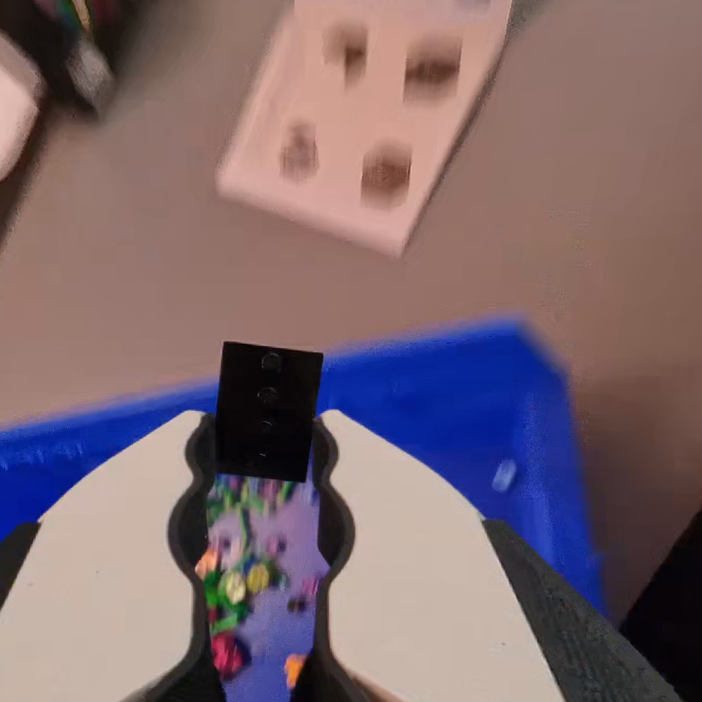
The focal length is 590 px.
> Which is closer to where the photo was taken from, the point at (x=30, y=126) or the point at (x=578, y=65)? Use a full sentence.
Of the point at (x=30, y=126) and the point at (x=578, y=65), the shallower in depth is the point at (x=578, y=65).
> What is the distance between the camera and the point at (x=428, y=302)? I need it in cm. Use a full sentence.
From the viewpoint of this photo, the point at (x=428, y=302) is 29.5 cm away.
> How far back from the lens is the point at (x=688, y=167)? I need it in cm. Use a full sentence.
The z-distance from the camera to the point at (x=688, y=167) is 27.8 cm.
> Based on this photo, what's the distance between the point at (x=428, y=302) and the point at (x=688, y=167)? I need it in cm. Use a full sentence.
The estimated distance from the point at (x=688, y=167) to the point at (x=428, y=302) is 11.1 cm.
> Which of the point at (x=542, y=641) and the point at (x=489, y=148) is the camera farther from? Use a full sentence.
Between the point at (x=542, y=641) and the point at (x=489, y=148), the greater distance from the camera belongs to the point at (x=489, y=148).
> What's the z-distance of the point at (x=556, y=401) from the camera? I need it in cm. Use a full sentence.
In this image, the depth of the point at (x=556, y=401) is roughly 21.9 cm.
